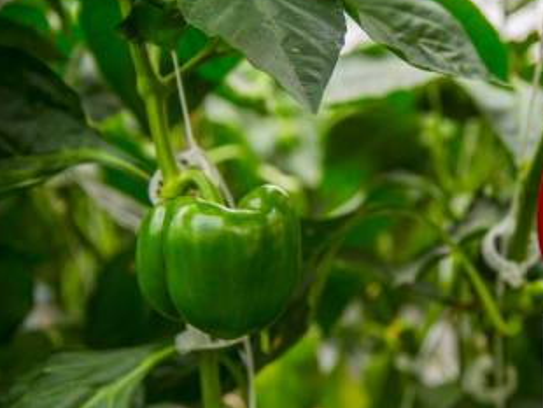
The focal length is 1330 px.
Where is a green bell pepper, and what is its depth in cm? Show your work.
Location: (221, 260)
Endpoints: (137, 272), (300, 249)
Span in pixels = √((300 - 137)² + (272 - 249)²) = 165 px
Real span ≈ 8.6 cm
Depth = focal length × real span / span in pixels = 1330 × 8.6 / 165 = 69.3 cm
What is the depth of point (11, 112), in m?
0.79
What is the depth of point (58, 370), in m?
0.79
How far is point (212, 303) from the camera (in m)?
0.70
